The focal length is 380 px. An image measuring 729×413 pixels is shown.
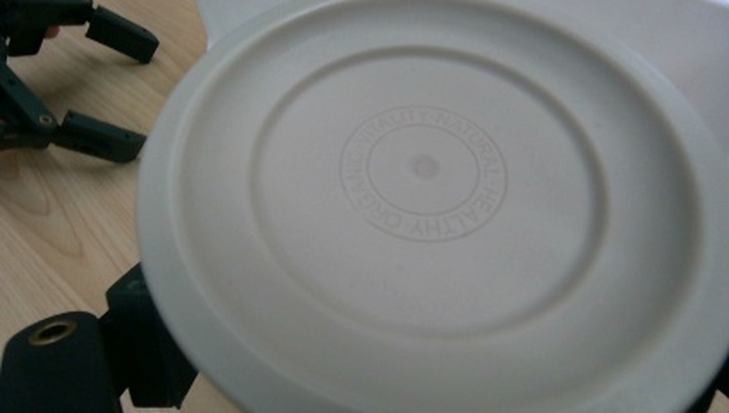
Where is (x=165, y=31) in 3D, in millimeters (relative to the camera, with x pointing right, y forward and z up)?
(-160, 299, 141)

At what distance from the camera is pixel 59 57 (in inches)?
11.16

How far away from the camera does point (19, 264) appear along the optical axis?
0.196 meters

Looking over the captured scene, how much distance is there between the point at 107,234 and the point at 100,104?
0.110m

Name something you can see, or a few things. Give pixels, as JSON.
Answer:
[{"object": "plate", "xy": [430, 214]}]

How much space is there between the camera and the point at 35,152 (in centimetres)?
23.6

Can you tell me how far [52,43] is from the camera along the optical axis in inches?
11.47

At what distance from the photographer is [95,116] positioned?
25.2 centimetres

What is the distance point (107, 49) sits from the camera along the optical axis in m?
0.289

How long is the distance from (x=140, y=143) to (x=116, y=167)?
0.027 metres

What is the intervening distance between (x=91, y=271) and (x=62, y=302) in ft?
0.060

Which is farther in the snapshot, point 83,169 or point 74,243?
point 83,169

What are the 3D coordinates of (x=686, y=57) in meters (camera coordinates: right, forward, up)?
(0.151, 0.174, 0.070)

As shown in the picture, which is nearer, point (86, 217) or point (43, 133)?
point (43, 133)

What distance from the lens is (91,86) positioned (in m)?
0.266

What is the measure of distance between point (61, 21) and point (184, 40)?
7.9 centimetres

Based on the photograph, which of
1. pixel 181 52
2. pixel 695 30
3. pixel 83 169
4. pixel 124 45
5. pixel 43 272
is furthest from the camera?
pixel 181 52

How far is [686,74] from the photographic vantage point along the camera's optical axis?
17.6cm
